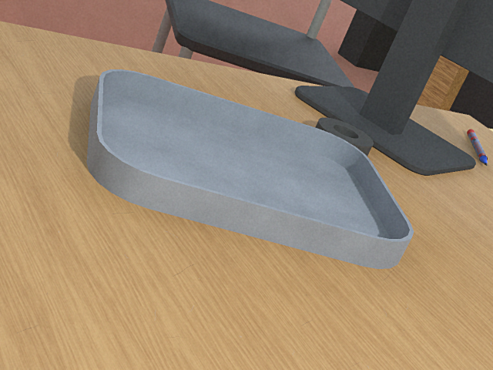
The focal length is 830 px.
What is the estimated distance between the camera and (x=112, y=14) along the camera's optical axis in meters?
3.428

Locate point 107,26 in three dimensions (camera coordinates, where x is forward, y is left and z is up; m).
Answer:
(3.248, 0.547, 0.623)

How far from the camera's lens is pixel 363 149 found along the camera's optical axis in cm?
93.5

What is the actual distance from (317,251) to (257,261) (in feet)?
0.233

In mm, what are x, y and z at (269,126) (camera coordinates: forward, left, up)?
(880, -24, 63)

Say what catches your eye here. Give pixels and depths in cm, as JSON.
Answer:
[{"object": "pen", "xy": [477, 146], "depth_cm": 116.4}]

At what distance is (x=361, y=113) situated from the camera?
1075mm

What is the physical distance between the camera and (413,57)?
102.2cm

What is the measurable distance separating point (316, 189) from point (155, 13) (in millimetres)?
3035

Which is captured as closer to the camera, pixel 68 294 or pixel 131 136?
pixel 68 294

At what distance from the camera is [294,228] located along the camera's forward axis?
673 millimetres

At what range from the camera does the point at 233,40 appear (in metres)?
1.881

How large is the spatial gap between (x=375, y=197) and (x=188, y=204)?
0.805ft

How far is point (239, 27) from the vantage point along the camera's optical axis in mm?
2017

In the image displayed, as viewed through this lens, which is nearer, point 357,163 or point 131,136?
point 131,136

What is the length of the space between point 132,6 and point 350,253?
3.142 m

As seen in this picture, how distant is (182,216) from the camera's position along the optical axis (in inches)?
25.70

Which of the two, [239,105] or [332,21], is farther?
[332,21]
